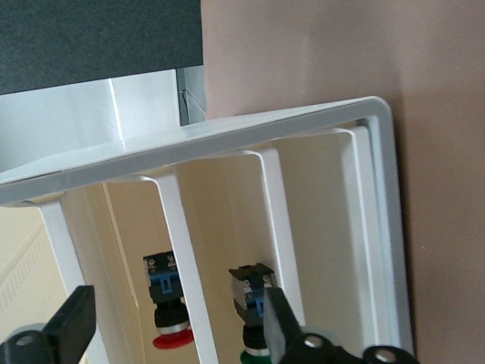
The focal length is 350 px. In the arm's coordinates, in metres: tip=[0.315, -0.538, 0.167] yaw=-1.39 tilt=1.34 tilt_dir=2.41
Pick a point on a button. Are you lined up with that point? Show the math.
Button: at (169, 306)
Going straight down, the gripper lands at: (471, 224)
Gap right in the picture ≈ -0.073 m
Gap up in the picture ≈ -0.124 m
Picture right, in the arm's axes = (cos(yaw), sin(yaw)) = (cos(-1.39), sin(-1.39)) = (0.180, -0.984)
Picture up, in the arm's axes = (-sin(yaw), cos(yaw)) = (0.984, 0.180)
Move = gap right · picture right + gap up · picture up = -0.073 · (0.180, -0.984) + (-0.124) · (0.984, 0.180) = (-0.135, 0.050) m
New position = tip + move = (0.315, -0.538) + (-0.135, 0.050) = (0.180, -0.488) m
Distance to move = √((-0.135)² + 0.050²) = 0.144 m
Lined up (within 0.02 m)? 0.144 ≥ 0.02, so no
